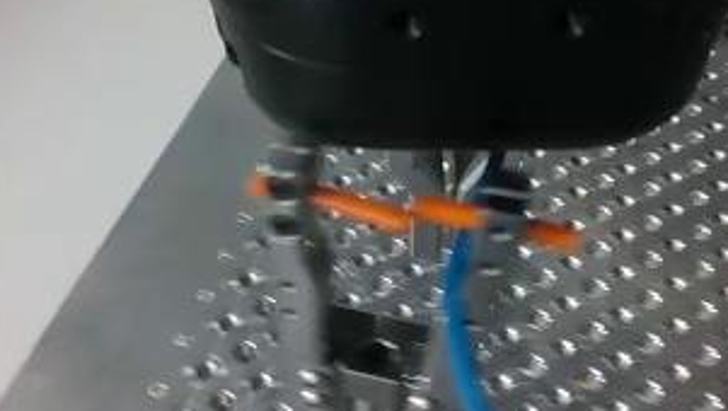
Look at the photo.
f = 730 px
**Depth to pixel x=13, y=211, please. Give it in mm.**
Roughly 321 mm

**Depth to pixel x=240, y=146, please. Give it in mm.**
Roughly 336 mm

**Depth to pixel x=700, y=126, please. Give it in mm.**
Roughly 346 mm

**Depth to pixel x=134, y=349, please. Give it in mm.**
Roughly 265 mm

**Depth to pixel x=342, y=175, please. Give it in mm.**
Roughly 324 mm

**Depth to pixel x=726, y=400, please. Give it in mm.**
Roughly 253 mm

